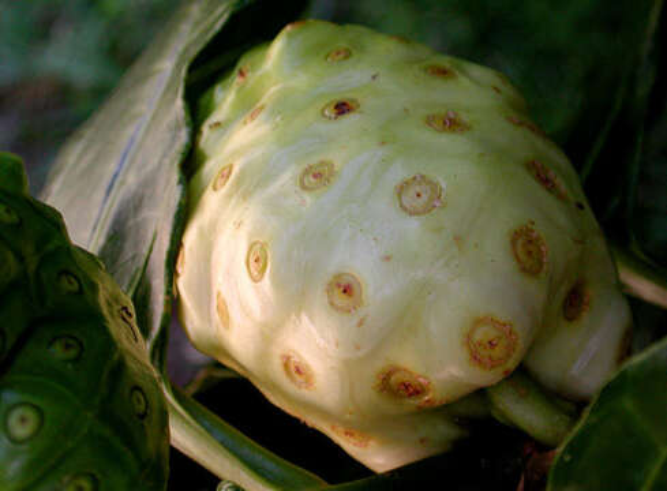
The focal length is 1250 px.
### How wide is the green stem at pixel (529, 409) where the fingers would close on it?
0.3 inches.

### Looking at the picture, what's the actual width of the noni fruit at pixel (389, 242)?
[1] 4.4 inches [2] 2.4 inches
[2]

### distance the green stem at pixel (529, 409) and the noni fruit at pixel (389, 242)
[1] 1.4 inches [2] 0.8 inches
[1]

